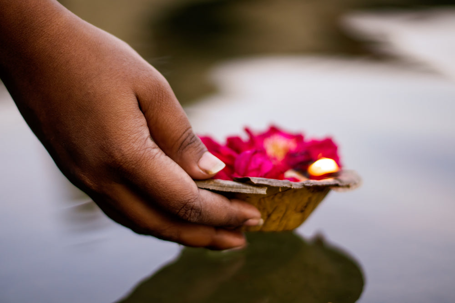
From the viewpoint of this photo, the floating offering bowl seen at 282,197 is thirty-eight centimetres away.
